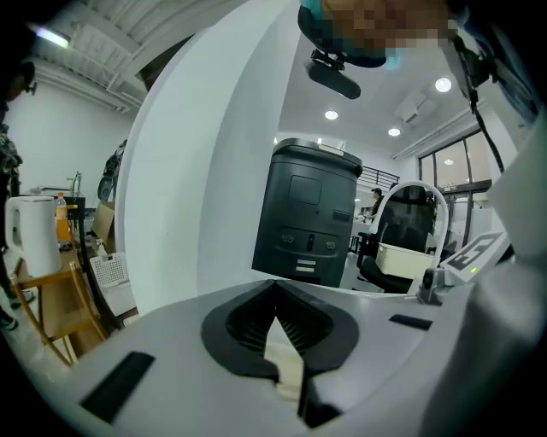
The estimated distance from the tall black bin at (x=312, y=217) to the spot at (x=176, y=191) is 0.561 metres.
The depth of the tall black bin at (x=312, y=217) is 0.602 metres.
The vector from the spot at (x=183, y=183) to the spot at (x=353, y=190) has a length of 0.743 metres.
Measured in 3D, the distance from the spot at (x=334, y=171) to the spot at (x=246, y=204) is 0.546 metres.
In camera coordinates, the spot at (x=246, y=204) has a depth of 0.239 metres.
